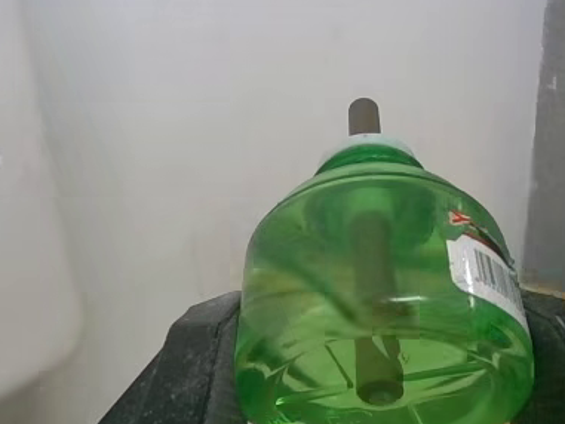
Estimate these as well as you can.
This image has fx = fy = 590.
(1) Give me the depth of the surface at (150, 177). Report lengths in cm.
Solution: Roughly 23 centimetres from the viewpoint.
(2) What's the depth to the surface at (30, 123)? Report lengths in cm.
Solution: Maybe 16 centimetres.
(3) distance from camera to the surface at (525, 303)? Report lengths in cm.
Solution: I'd say 8 centimetres.
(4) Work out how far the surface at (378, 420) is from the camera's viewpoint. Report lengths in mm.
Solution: It's 82 millimetres away.
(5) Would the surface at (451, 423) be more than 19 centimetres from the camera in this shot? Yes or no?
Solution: No
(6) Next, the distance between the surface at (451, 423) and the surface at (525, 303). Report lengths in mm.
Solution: Approximately 20 millimetres.
